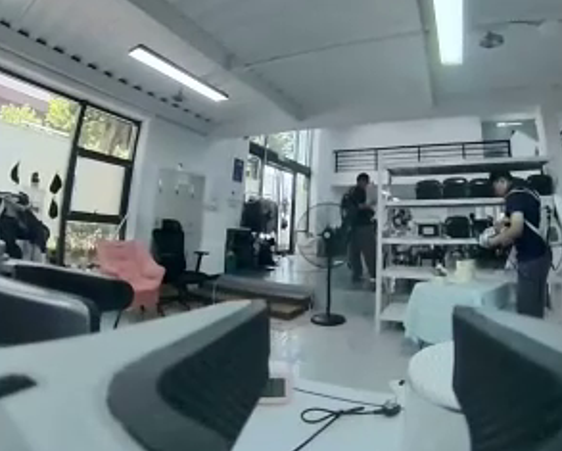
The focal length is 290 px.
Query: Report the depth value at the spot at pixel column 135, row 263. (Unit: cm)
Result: Approximately 351.5 cm
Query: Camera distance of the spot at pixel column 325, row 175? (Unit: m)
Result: Approximately 4.806 m
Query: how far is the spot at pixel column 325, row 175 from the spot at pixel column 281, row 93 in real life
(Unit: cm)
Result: Approximately 173.6 cm
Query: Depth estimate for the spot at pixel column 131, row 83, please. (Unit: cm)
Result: Approximately 361.5 cm
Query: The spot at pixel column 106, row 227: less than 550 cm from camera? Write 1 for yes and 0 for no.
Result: 1
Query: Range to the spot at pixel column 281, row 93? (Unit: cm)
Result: Approximately 350.2 cm
